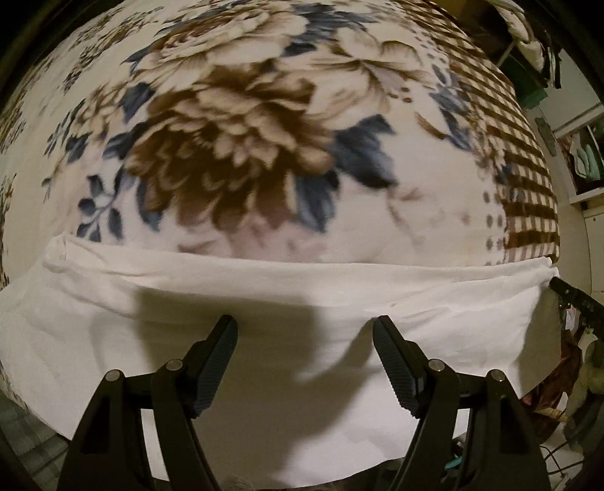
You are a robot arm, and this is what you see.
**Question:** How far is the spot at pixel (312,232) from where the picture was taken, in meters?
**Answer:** 0.132 meters

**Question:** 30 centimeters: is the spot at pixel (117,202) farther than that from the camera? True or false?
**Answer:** false

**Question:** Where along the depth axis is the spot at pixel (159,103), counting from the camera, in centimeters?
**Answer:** 12.9 centimeters

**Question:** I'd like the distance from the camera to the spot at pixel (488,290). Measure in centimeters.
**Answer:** 14.3 centimeters

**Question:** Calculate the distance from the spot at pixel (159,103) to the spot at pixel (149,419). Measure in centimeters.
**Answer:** 25.2 centimeters

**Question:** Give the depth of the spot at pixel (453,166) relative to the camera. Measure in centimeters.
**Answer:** 14.5 centimeters

